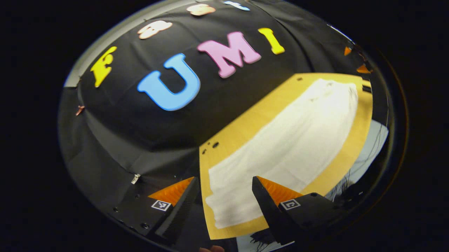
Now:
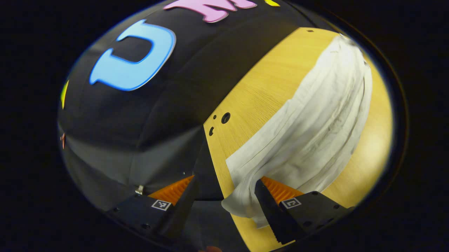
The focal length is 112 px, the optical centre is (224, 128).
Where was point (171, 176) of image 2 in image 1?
[164, 175]
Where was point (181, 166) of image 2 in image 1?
[175, 170]
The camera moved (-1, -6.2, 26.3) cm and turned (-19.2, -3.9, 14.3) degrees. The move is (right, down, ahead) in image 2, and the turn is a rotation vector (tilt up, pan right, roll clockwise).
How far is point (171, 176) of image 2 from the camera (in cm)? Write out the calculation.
Same point in image 1: (164, 175)
Lens distortion: too large to triangulate
Depth ~ 48.1 cm
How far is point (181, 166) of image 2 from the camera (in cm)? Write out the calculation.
Same point in image 1: (175, 170)
Lens distortion: too large to triangulate
Depth ~ 51.3 cm
